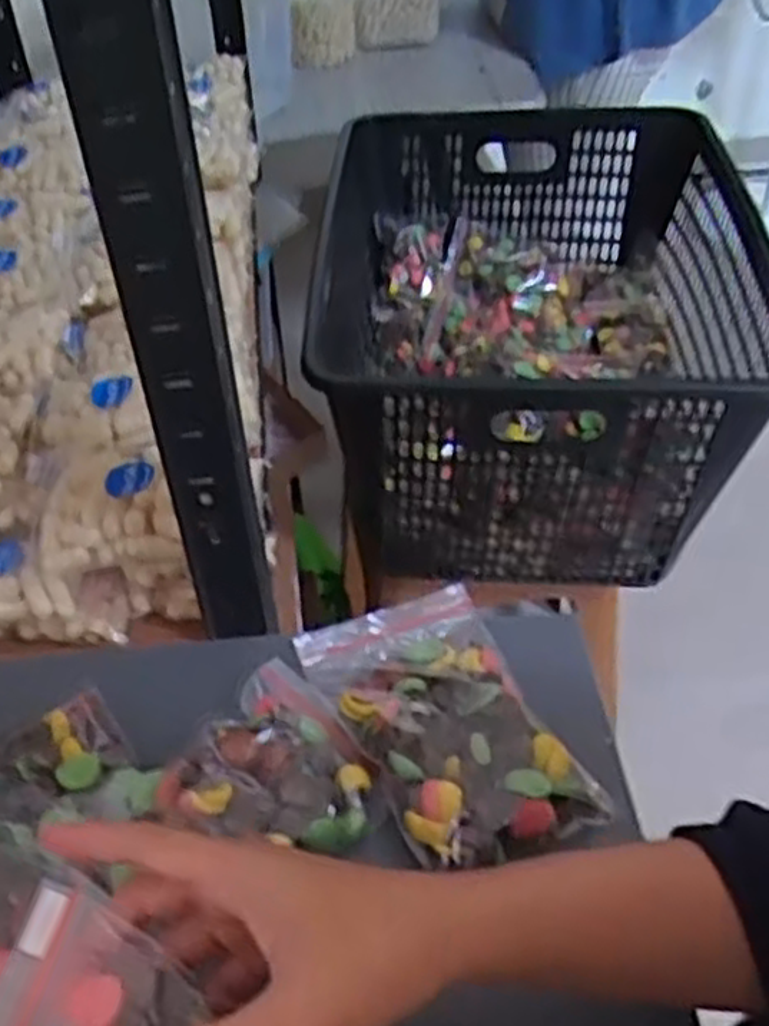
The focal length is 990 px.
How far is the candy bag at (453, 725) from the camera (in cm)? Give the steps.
Opposite edges: (378, 610), (526, 855)
Real span ~ 13.5 cm
Apparent span = sqrt((526 - 378)**2 + (855 - 610)**2) = 286 px
Depth = focal length * real span / apparent span = 990 * 13.5 / 286 = 46.7 cm
